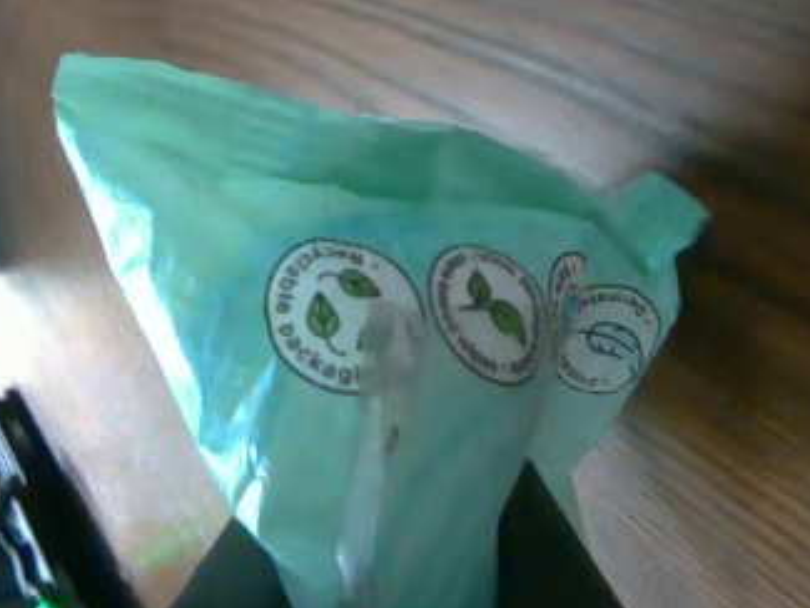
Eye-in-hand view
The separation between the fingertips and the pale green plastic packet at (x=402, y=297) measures 33 millimeters.
